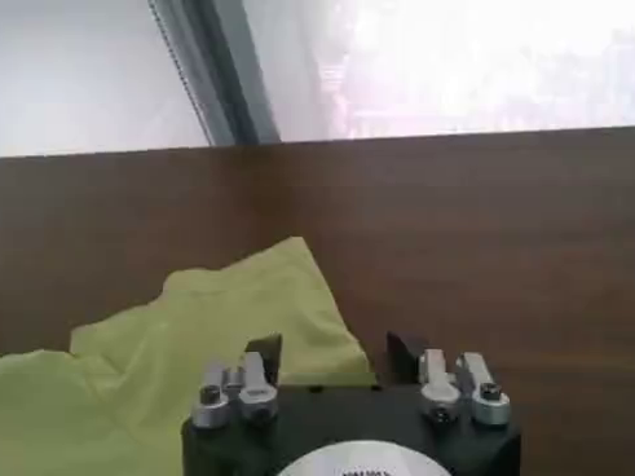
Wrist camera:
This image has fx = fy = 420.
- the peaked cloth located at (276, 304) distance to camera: 26.3 cm.
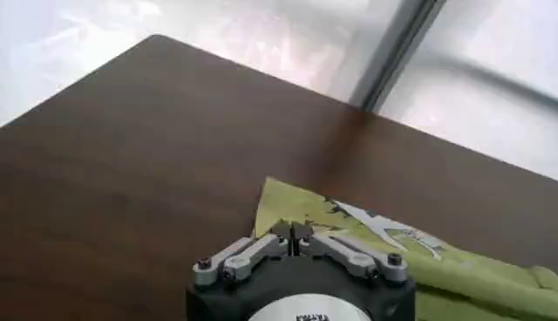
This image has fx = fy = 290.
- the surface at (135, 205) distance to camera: 27.6 cm.
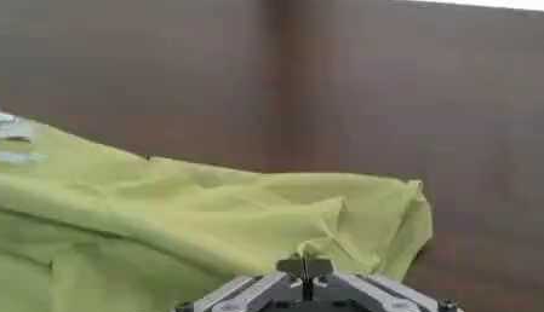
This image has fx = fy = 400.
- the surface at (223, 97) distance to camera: 44.1 cm.
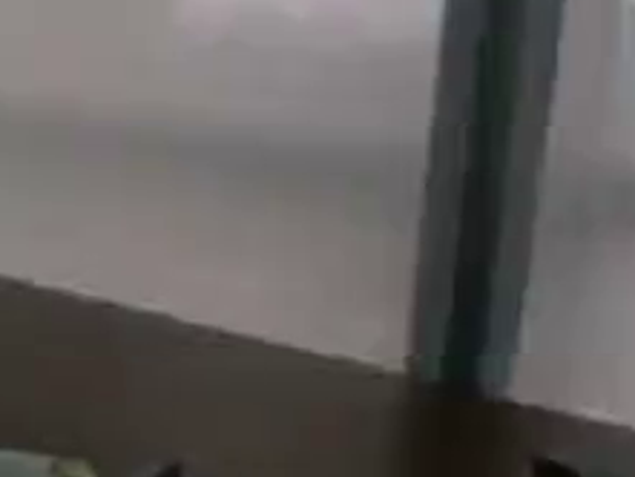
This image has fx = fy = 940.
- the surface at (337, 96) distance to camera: 73.7 cm.
